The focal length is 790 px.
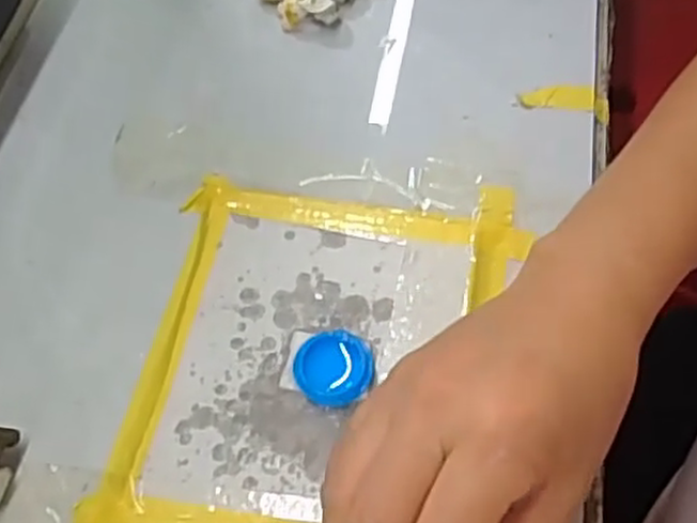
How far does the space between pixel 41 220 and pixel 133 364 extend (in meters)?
0.09

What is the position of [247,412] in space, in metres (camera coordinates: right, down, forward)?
(-0.038, 0.057, 0.302)

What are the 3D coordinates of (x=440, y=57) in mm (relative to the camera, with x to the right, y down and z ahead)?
(47, -104, 396)

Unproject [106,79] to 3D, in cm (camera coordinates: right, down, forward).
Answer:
(-12.1, -9.1, 39.4)

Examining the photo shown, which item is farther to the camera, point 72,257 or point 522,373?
point 72,257

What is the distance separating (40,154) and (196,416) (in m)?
0.16

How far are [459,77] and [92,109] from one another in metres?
0.18

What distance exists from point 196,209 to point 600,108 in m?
0.20

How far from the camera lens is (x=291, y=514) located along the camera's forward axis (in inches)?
11.06

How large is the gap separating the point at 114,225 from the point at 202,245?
0.04 metres

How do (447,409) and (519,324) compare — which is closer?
(447,409)

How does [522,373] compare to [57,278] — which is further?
[57,278]

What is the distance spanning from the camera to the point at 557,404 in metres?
0.23

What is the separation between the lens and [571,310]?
0.26 m

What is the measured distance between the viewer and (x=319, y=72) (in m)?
0.40

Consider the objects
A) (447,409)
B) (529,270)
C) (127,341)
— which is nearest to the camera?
(447,409)

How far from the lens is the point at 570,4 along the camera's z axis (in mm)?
412

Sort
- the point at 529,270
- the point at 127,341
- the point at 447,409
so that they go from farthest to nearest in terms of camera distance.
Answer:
the point at 127,341 → the point at 529,270 → the point at 447,409

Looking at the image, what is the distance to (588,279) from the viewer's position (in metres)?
0.27

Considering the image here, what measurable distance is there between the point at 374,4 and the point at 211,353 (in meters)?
0.21

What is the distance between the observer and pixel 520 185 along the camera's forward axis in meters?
0.35

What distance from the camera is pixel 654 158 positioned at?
0.32 m

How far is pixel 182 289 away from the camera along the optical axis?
33.0 cm
